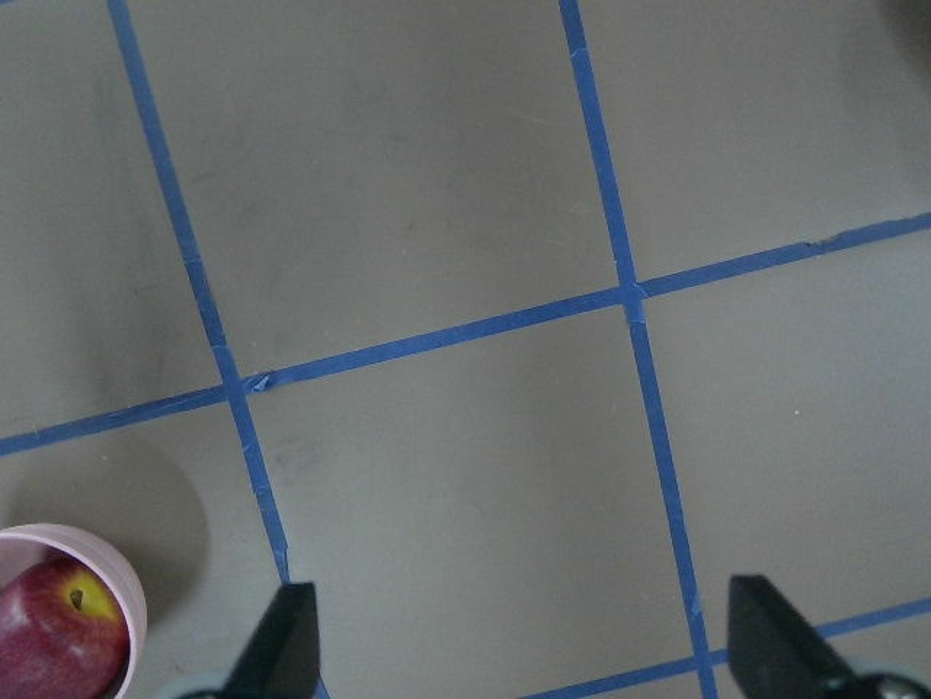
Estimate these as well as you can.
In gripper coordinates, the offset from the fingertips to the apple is 22.0 centimeters to the left, 10.0 centimeters down and 16.9 centimeters forward.
